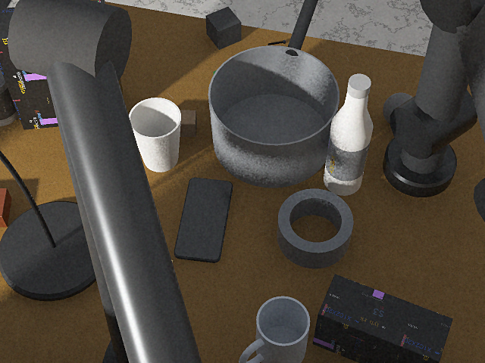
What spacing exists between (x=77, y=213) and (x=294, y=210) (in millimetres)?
327

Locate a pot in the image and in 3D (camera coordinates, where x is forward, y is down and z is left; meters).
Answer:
(273, 111), at (1.303, -0.118, -0.053)

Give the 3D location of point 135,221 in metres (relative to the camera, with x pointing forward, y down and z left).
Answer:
(0.513, 0.026, 0.071)

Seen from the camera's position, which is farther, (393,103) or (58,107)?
(393,103)

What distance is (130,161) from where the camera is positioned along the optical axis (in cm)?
52.4

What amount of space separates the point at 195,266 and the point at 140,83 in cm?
37.4

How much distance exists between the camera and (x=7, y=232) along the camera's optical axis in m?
1.16

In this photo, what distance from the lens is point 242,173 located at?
3.964 ft

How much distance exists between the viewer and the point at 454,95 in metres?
1.04

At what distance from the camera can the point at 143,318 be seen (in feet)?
1.65

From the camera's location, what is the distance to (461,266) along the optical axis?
1.14 m

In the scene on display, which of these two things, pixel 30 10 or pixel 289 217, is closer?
pixel 30 10

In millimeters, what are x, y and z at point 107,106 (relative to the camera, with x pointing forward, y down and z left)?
(526, -51, 91)

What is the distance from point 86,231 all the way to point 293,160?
1.669ft

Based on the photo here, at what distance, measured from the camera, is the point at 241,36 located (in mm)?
1394

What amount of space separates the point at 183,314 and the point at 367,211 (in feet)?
2.35

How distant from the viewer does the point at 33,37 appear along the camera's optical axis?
20.67 inches

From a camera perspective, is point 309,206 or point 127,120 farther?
point 309,206

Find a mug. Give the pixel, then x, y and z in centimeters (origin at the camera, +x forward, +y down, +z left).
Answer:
[280, 328], at (108.2, 20.5, -5.2)
